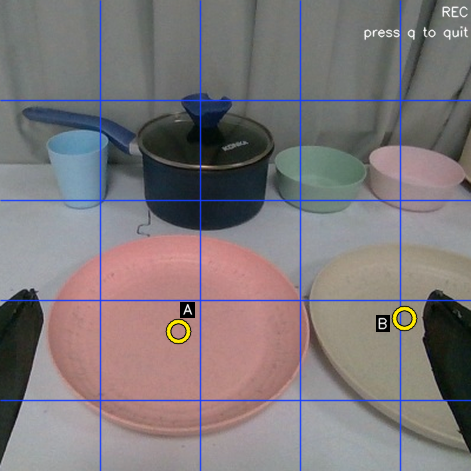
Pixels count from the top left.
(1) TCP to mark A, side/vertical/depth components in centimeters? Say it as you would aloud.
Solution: left one centimetre, down twenty-six centimetres, forward twenty-four centimetres
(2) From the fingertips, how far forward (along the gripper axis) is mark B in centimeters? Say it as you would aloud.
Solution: twenty-four centimetres
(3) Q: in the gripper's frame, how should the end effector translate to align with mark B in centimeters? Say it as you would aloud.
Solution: right twenty centimetres, down twenty-five centimetres
